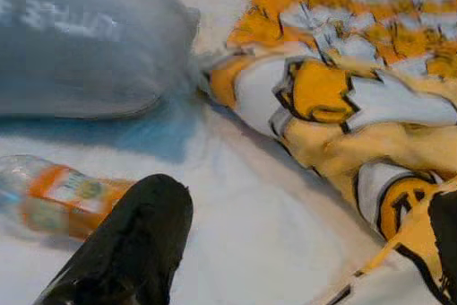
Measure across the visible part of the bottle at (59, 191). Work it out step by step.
Actual span ≈ 5.2 cm
Edges: (49, 234), (66, 166)
Span in pixels = √((66 - 49)² + (234 - 166)²) = 70 px
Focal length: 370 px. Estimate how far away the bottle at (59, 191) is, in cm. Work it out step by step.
Depth = focal length · actual span / span in pixels = 370 · 5.2 / 70 = 27.5 cm
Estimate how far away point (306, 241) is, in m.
0.301
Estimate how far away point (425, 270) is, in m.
0.227
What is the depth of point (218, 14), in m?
0.754
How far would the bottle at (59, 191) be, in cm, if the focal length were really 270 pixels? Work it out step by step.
Depth = focal length · actual span / span in pixels = 270 · 5.2 / 70 = 20.1 cm
